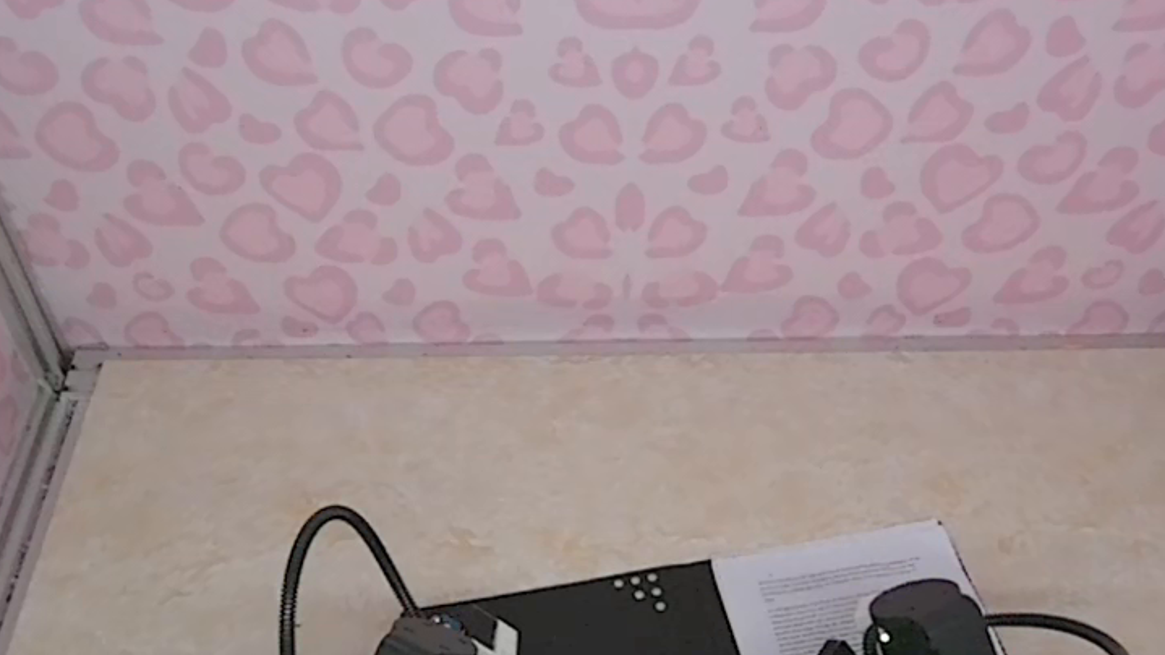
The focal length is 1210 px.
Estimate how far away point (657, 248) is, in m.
1.181
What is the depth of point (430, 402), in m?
1.196
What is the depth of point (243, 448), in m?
1.166
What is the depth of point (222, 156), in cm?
109.6
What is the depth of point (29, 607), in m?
1.053
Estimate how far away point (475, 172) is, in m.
1.115
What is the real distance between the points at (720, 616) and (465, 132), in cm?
48.0
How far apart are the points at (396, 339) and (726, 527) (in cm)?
40.9
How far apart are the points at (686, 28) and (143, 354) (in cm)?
64.3
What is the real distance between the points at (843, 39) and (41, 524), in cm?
83.6
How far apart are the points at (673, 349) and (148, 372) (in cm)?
53.7
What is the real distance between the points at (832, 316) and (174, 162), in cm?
65.7
